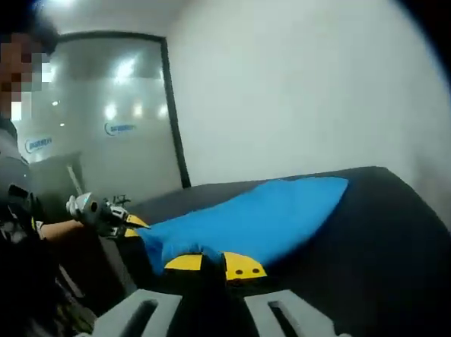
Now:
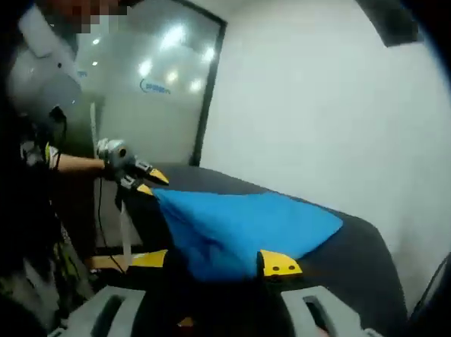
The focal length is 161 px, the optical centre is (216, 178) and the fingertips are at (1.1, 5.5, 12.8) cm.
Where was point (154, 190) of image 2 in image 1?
[138, 231]
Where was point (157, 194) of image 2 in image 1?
[141, 234]
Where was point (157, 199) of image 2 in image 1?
[142, 238]
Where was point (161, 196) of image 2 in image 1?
[144, 235]
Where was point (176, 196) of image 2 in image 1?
[159, 228]
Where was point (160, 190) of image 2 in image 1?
[142, 229]
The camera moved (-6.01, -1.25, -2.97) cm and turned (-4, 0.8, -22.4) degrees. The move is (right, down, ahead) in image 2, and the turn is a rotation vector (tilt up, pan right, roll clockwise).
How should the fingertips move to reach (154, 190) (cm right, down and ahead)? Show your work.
In image 1: (138, 231)
Lens distortion: too large to triangulate
Estimated depth ≈ 34.2 cm
Right of the camera ≈ -13.9 cm
Down from the camera ≈ 2.9 cm
Offset = (right, down, depth) - fingertips = (-13.9, 2.9, 34.2) - (1.1, 5.5, 12.8) = (-15.0, -2.6, 21.4) cm
Between the fingers? no
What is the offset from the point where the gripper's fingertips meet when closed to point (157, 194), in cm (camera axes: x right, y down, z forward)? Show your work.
In image 1: (141, 234)
Lens distortion: too large to triangulate
Estimated depth ≈ 33.1 cm
Right of the camera ≈ -13.0 cm
Down from the camera ≈ 3.6 cm
Offset = (right, down, depth) - fingertips = (-13.0, 3.6, 33.1) - (1.1, 5.5, 12.8) = (-14.1, -1.9, 20.3) cm
Between the fingers? no
